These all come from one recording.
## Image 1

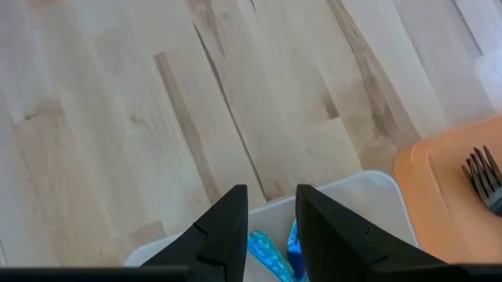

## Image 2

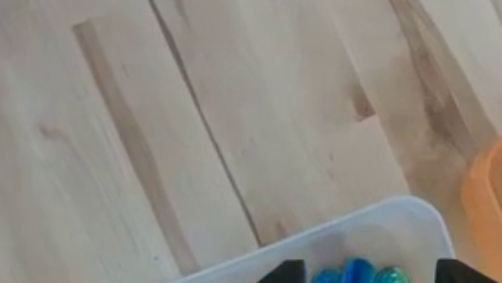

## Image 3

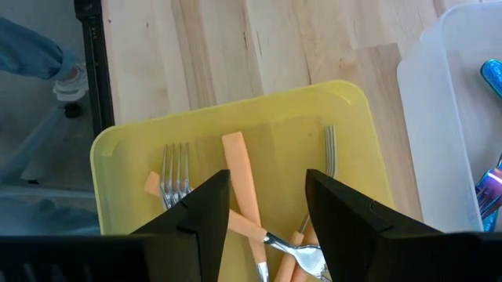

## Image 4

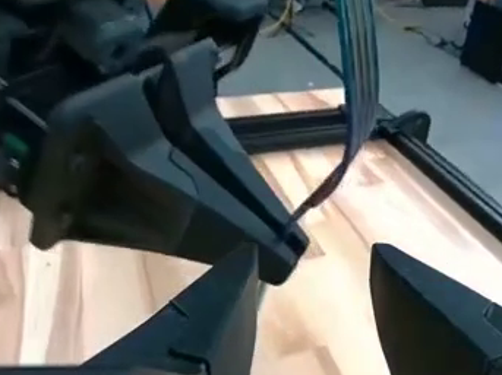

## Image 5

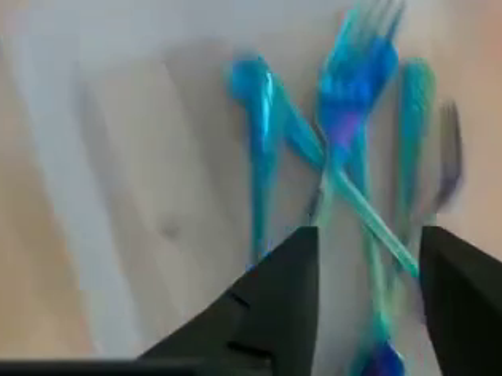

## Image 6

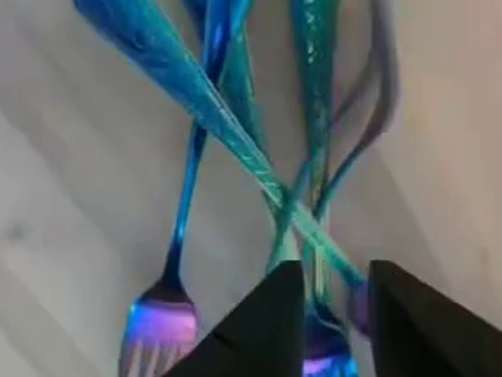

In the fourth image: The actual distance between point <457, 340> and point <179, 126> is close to 11.2 cm.
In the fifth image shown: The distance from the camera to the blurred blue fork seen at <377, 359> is 23.8 cm.
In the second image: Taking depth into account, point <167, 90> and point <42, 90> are 6.6 cm apart.
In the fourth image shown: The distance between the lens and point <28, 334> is 37.0 cm.
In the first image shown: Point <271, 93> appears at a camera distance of 28.1 cm.
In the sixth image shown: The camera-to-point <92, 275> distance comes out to 20.5 cm.
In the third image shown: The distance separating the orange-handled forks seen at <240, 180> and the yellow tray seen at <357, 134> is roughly 9.9 cm.
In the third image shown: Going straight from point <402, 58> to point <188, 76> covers 19.9 cm.
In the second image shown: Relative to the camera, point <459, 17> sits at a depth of 30.4 cm.
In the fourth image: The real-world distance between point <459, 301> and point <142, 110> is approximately 9.9 cm.
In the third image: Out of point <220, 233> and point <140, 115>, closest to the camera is point <220, 233>.
